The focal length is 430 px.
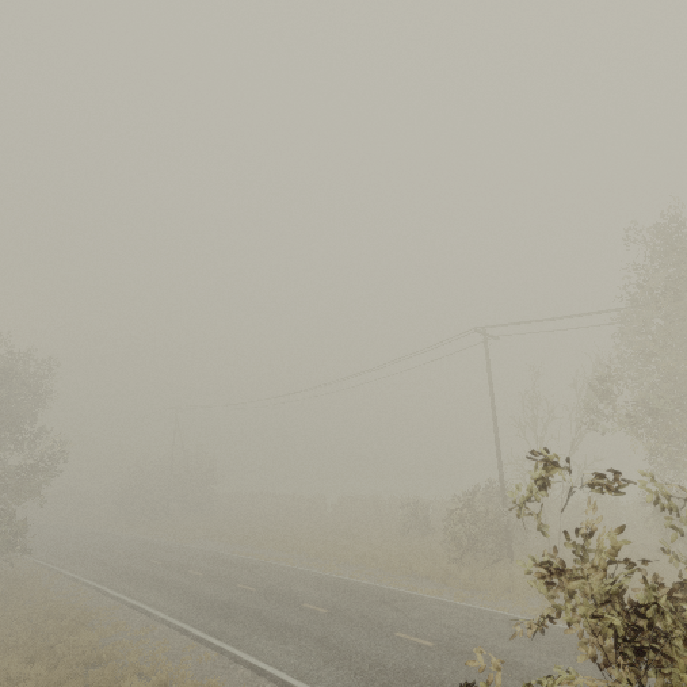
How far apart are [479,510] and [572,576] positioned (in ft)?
61.1

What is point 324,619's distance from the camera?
1617cm

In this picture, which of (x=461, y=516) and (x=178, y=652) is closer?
(x=178, y=652)

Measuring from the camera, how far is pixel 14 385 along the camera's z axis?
25.5m

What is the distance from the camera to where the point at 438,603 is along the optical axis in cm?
1676

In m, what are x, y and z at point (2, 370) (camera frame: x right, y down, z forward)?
(-17.92, 1.45, 24.25)

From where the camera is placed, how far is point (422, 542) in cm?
2590

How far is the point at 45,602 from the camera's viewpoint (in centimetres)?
2258

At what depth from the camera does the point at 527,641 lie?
510 inches

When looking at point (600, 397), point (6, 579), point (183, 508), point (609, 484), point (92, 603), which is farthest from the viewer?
point (183, 508)

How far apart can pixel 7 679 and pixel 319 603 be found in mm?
10167

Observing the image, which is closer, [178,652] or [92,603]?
[178,652]

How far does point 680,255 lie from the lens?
47.6 ft

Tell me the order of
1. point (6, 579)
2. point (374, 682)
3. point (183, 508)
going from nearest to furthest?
point (374, 682)
point (6, 579)
point (183, 508)

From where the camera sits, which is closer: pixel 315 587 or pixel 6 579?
pixel 315 587

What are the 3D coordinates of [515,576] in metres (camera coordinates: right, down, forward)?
(7.65, 10.28, 18.78)

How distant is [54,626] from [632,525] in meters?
29.5

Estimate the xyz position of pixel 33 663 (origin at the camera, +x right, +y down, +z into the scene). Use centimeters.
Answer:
(-1058, 1101, 1585)

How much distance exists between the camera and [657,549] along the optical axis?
19776 mm

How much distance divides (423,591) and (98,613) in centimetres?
1448

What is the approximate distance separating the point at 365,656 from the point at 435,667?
2234 mm
